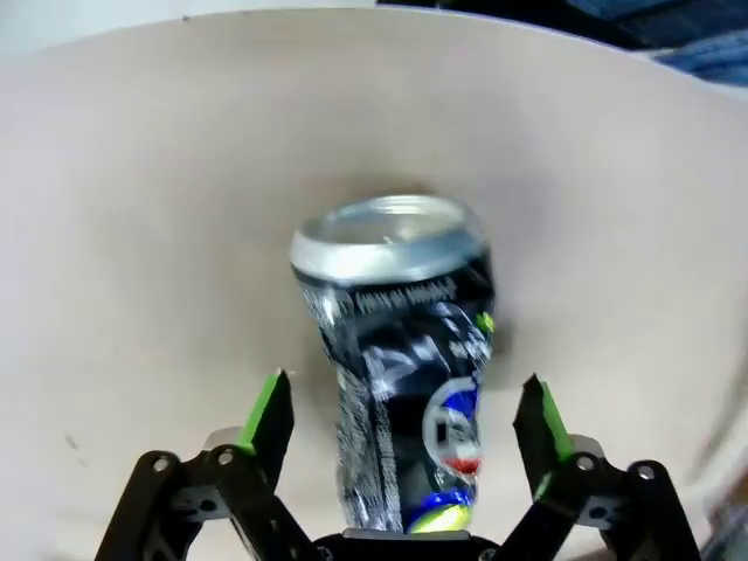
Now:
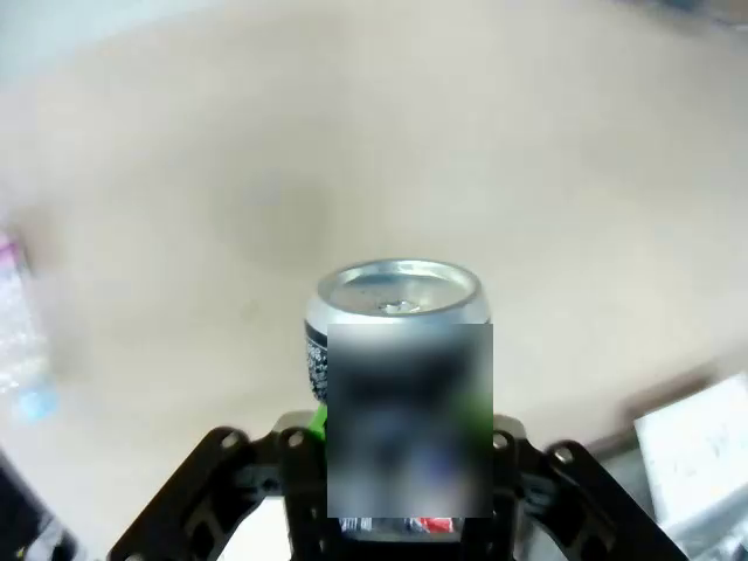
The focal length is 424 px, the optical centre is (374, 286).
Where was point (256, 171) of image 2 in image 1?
[39, 307]
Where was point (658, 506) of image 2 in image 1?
out of view
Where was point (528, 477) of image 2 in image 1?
on the gripper
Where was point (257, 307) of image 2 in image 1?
[68, 444]
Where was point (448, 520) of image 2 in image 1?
moved
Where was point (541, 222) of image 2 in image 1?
hidden
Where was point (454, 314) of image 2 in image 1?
moved
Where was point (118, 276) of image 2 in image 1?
out of view
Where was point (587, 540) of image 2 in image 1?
on the gripper
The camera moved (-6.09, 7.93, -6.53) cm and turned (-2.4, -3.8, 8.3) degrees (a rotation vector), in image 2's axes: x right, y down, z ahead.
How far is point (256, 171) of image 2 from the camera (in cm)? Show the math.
In image 1: (39, 307)
Lens distortion: too large to triangulate
Depth ≈ 20.4 cm
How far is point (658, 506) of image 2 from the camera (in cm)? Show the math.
In image 1: out of view, so can't triangulate
Depth ≈ 24.0 cm
